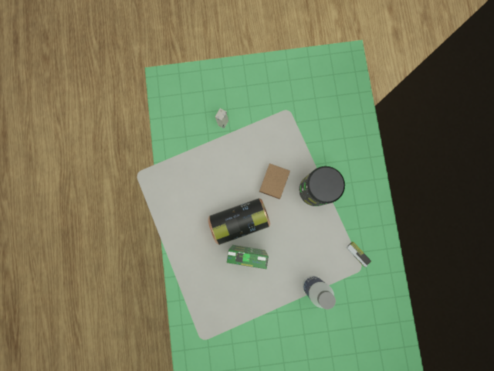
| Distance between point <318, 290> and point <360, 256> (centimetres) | 16 |
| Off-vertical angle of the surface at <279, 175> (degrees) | 90 |
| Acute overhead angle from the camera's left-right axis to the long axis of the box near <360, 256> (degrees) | 48 |
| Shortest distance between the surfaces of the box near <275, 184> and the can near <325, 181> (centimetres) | 3 |
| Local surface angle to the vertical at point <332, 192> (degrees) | 90 |
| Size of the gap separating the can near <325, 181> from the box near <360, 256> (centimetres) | 10 |
